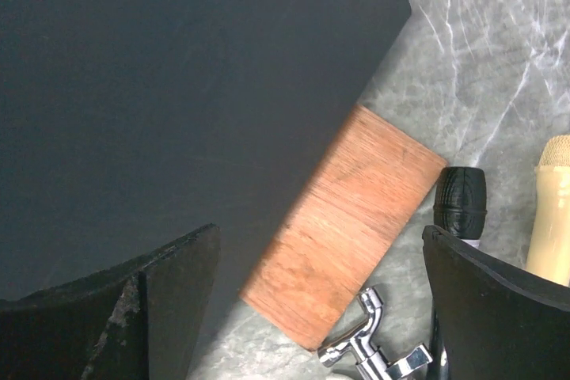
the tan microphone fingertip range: 23.7 cm
